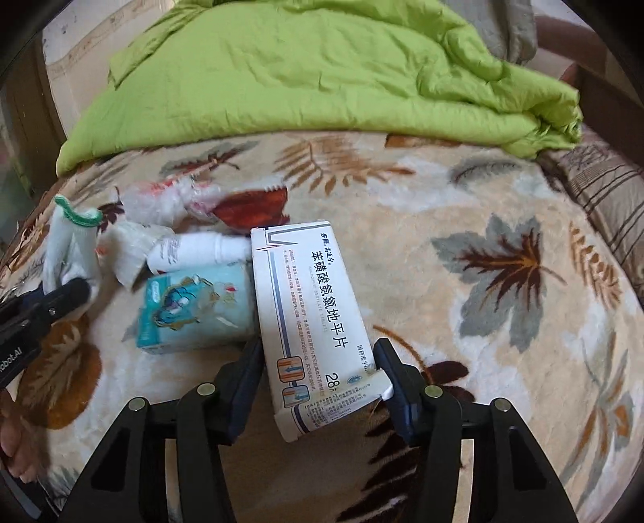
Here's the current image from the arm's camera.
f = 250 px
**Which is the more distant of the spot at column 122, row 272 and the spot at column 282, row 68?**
It would be the spot at column 282, row 68.

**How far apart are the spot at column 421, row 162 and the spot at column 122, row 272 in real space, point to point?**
Looks like 32.9 centimeters.

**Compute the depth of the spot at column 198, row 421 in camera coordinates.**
The spot at column 198, row 421 sits about 6.0 centimeters away.

